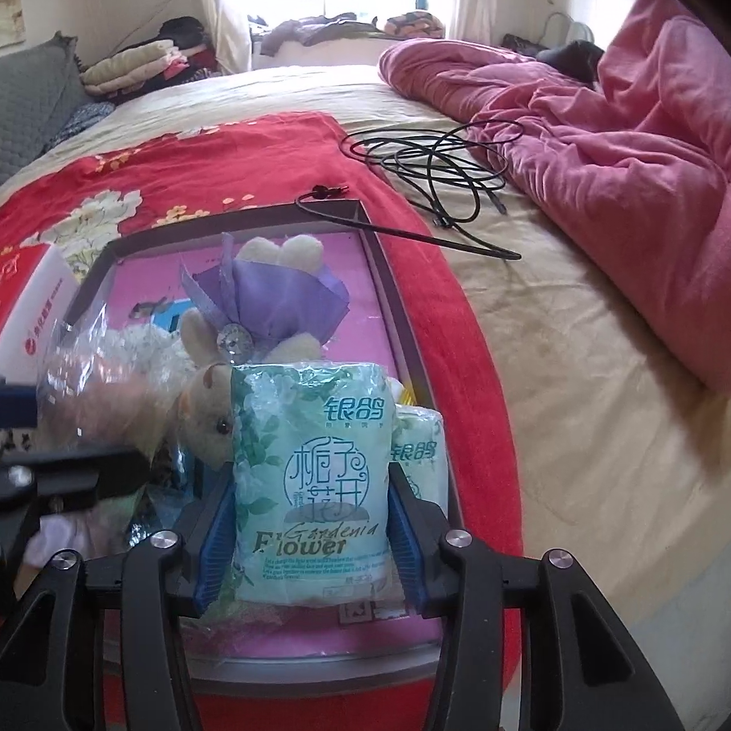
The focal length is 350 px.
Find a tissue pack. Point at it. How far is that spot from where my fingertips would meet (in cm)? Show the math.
Where the fingertips would meet: pixel (317, 477), depth ≈ 12.9 cm
Tissue pack: pixel (313, 426), depth ≈ 10.1 cm
Ahead = object depth - fingertip depth = 10.1 - 12.9 = -2.8 cm
Right of the fingertips ≈ -0.1 cm
Down from the fingertips ≈ -2.3 cm
Distance = sqrt(ahead^2 + right^2 + down^2) = sqrt((-2.8)^2 + (-0.1)^2 + (-2.3)^2) = 3.6 cm
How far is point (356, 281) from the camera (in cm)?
24.2
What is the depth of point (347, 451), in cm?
10.0
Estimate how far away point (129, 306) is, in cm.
24.6
